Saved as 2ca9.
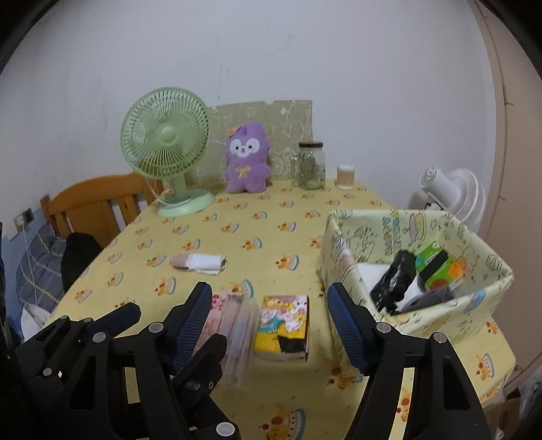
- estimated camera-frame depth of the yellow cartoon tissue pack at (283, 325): 19.0 centimetres
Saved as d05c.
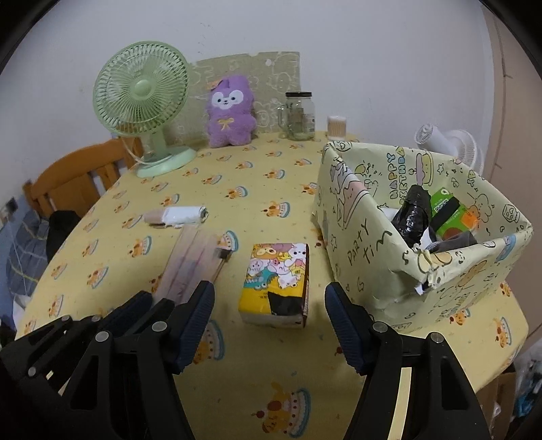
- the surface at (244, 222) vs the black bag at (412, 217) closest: The black bag at (412, 217)
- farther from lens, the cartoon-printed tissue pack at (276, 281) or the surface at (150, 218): The surface at (150, 218)
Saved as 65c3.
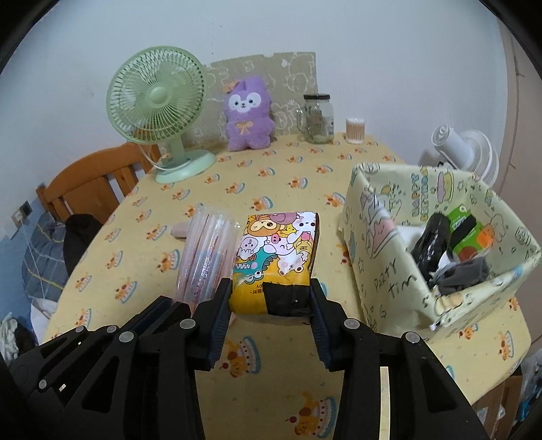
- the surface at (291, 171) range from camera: 40.9 centimetres
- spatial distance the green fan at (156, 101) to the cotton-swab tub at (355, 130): 49.2 centimetres
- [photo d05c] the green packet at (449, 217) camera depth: 16.9 centimetres
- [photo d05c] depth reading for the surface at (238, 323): 15.5 centimetres
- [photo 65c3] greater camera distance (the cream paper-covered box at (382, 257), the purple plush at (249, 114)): The purple plush
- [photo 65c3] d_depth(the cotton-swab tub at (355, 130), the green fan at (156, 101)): 19.9 centimetres
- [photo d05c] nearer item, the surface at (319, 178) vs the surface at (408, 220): The surface at (408, 220)
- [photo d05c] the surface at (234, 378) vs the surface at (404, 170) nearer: The surface at (234, 378)
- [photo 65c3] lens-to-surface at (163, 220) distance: 33.3 centimetres
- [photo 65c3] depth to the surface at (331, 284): 20.3 centimetres
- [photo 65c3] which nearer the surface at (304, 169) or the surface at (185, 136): The surface at (304, 169)
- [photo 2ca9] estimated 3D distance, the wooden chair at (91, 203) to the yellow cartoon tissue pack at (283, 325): 99.0 centimetres
